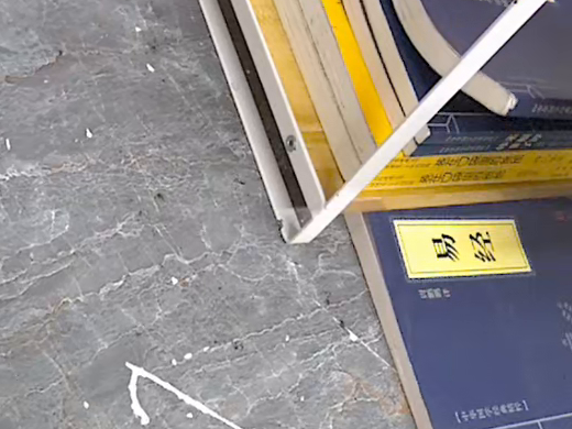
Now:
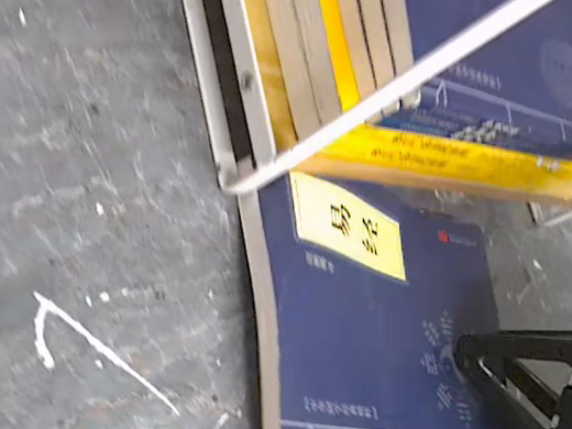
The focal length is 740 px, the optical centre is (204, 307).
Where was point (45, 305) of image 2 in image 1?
[136, 371]
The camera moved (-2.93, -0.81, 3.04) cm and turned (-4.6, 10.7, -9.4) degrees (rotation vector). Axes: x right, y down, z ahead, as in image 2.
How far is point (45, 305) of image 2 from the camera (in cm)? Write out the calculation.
Same point in image 1: (136, 371)
Lens distortion: small
Corrected for the turn = (136, 371) rotated by (4.6, -10.7, 9.4) degrees = (-12, 289)
Parallax in x = -12 − 45 = -57 px
Pixels from centre = -12 − 204 = -216 px
Depth = (focal length × move right − pixels from centre × move ahead) ÷ parallax = (740 × (-2.93) − (-216) × 3.04) ÷ (-57) = (-2168.2 − (-656.64)) ÷ (-57) = -1511.56 ÷ (-57) = 26.5 cm
